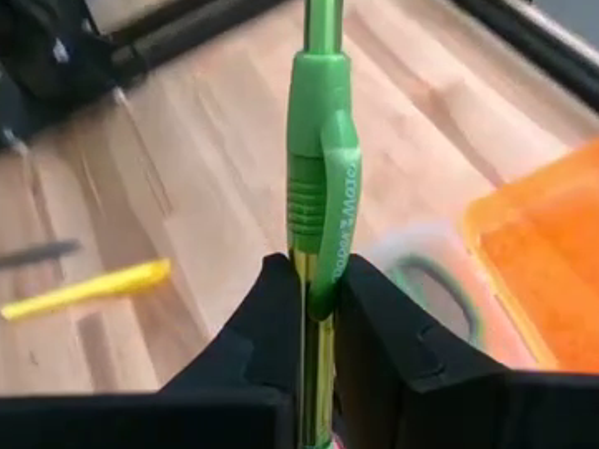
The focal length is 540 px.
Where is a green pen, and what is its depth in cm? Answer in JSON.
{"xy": [317, 135], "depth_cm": 9.0}
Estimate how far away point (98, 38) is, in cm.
53.9
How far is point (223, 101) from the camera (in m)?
0.485
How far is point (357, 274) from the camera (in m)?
0.092
